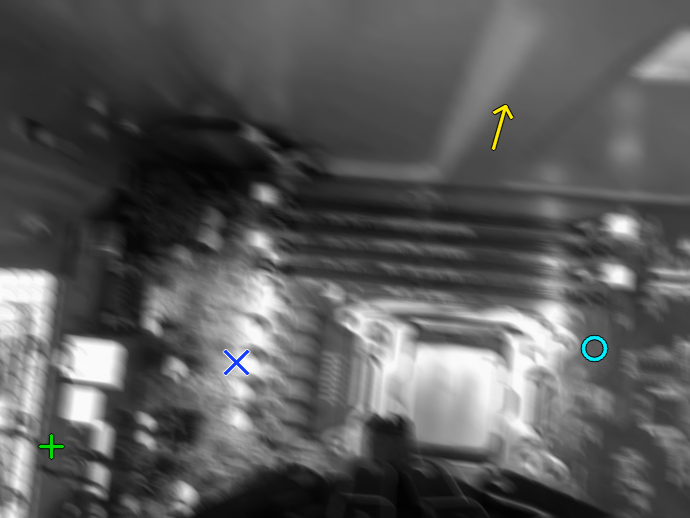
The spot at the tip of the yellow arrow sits 11.2 cm from the camera.
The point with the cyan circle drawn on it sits 18.6 cm from the camera.
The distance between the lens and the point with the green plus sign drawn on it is 17.3 cm.
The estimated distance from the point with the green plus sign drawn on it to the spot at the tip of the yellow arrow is 20.9 cm.
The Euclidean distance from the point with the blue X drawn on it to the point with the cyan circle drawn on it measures 16.0 cm.
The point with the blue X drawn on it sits 19.6 cm from the camera.
